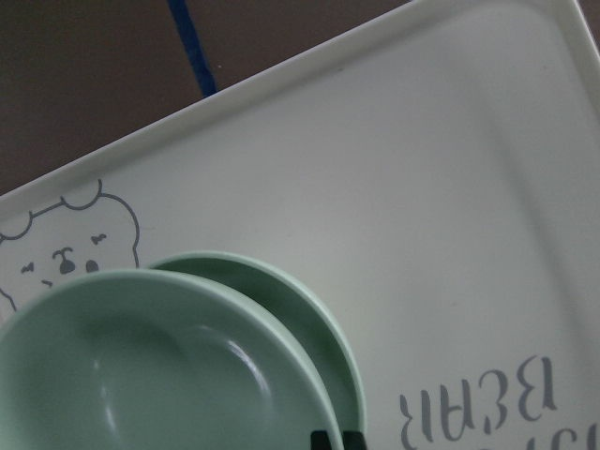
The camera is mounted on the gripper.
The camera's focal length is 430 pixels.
Where along the depth axis is the held bowl at pixel (158, 374), counting from the camera in cm? Tell me briefly. (Use 'NOT_FOUND' if it's out of view.) Somewhere near 19.0 cm.
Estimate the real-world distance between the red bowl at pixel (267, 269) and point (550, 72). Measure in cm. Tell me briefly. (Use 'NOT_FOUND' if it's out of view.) NOT_FOUND
What depth would a depth sensor at the camera report for point (367, 171) in cm? Tell me briefly. Point (367, 171) sits about 22.6 cm away.
